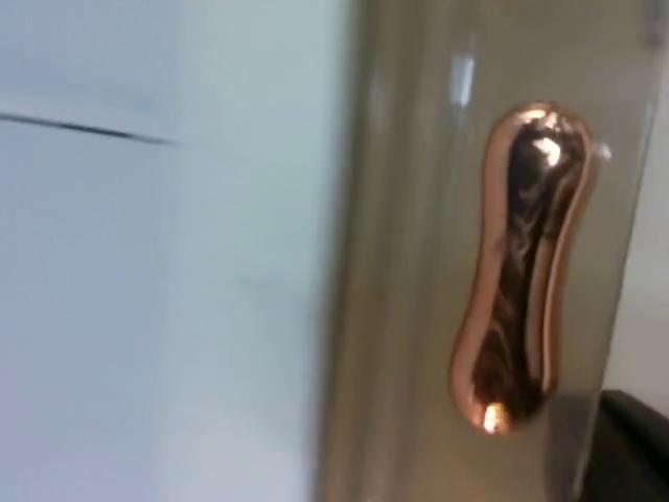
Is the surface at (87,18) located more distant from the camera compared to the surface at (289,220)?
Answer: no
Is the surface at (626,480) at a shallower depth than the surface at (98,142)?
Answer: yes
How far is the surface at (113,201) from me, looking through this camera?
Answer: 37.7 centimetres
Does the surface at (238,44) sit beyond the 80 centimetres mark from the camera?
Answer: no
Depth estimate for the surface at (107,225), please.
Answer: 37.7 centimetres
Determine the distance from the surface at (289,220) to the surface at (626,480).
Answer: 37.8 centimetres
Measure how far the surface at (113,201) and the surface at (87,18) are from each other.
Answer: 10.0 centimetres
